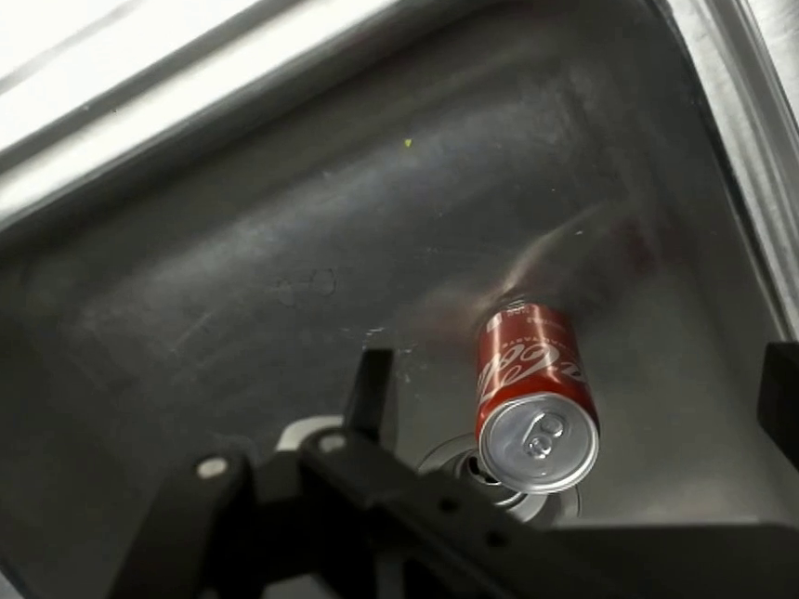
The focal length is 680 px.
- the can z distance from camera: 31.9 cm
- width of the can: 5.4 cm
